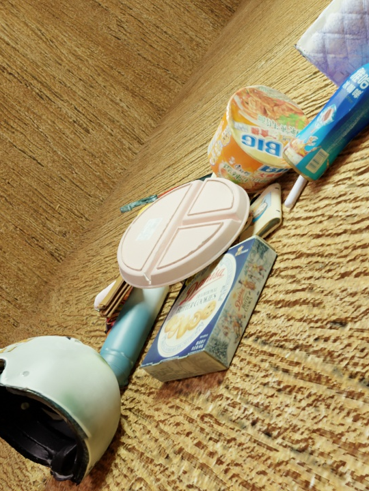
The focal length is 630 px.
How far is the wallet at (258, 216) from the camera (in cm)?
94.7
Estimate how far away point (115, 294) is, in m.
1.10
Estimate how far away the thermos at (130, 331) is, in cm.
108.3
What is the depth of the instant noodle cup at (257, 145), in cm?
100.2
